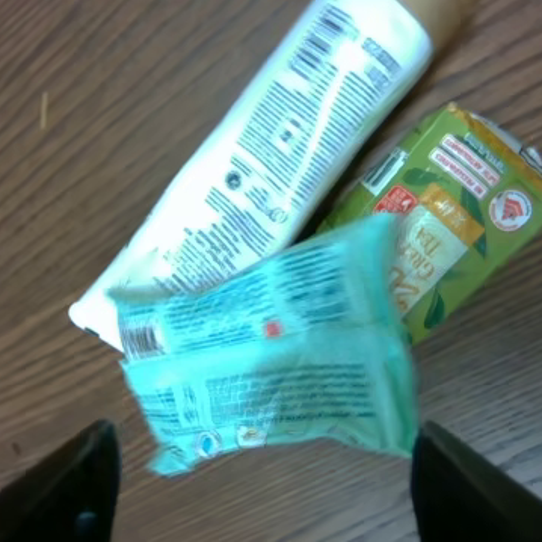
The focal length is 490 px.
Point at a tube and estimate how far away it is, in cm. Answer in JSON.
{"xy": [346, 65], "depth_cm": 17.5}
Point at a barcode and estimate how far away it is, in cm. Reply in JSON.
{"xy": [385, 169], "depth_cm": 19.3}
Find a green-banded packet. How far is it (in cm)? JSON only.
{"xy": [459, 178], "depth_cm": 17.0}
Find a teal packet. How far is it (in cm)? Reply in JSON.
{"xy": [269, 360], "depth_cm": 17.7}
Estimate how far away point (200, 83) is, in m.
0.232
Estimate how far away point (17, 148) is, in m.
0.260
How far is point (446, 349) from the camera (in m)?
0.219
